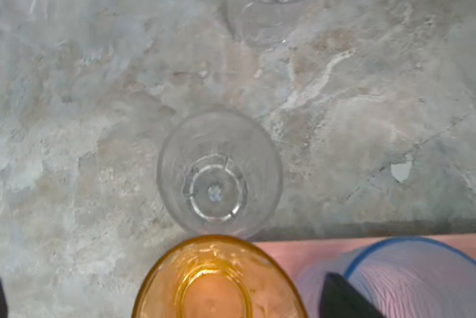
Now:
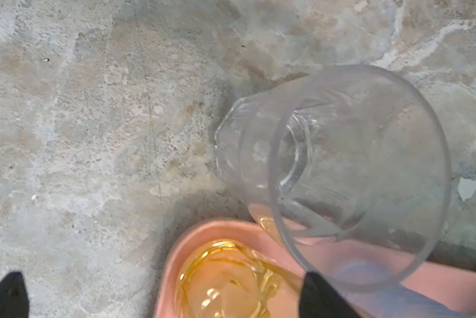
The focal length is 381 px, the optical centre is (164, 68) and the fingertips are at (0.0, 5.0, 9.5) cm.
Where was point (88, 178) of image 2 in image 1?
[101, 247]
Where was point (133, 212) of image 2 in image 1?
[135, 263]
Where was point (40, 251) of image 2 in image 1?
[80, 306]
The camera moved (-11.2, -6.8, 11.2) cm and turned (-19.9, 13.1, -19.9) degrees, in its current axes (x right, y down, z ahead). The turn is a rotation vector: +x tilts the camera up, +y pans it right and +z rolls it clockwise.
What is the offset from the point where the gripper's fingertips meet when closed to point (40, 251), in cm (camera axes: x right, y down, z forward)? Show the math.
In image 1: (80, 306)
Lens distortion: small
Without the rotation = (80, 306) rotated by (19.9, -13.1, 19.9) degrees = (-53, 111)
Parallax in y = 111 - 251 = -140 px
Pixels from centre = 111 - 68 = 43 px
Depth = (focal length * move down - pixels from centre * move ahead) / parallax = (381 * (-6.8) - 43 * 11.2) / (-140) = (-2590.8 - 481.6) / (-140) = -3072.4 / (-140) = 21.9 cm
Right of the camera ≈ -7.1 cm
Down from the camera ≈ 9.8 cm
Offset = (right, down, depth) - fingertips = (-7.1, 9.8, 21.9) - (0.0, 5.0, 9.5) = (-7.1, 4.8, 12.4) cm
Is that point where the fingertips would close? no
